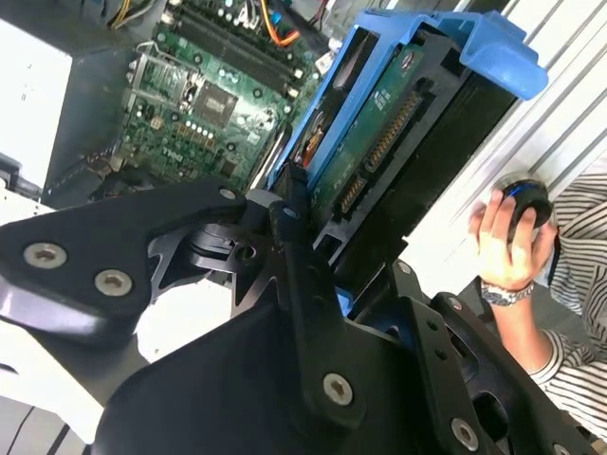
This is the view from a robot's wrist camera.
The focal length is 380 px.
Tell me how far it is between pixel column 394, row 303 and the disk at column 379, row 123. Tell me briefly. Around 54 mm.
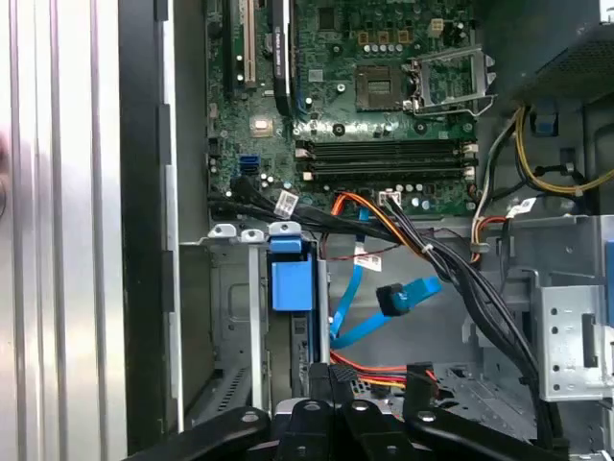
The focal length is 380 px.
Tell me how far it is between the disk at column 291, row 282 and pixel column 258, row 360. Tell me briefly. Around 47 mm.
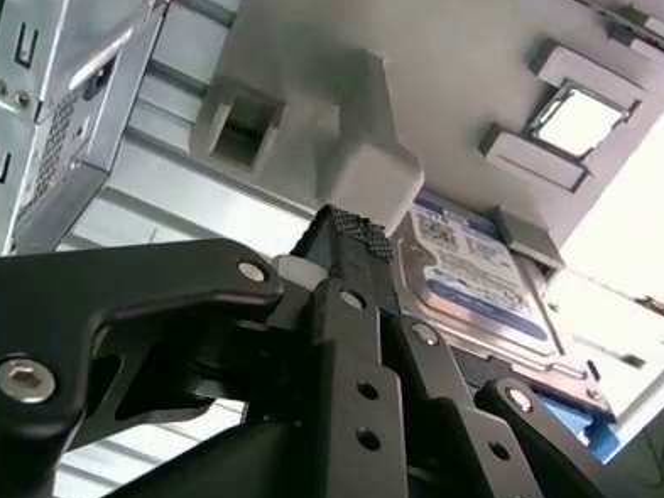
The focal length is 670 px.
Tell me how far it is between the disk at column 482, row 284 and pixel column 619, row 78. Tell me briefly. Around 129 mm.
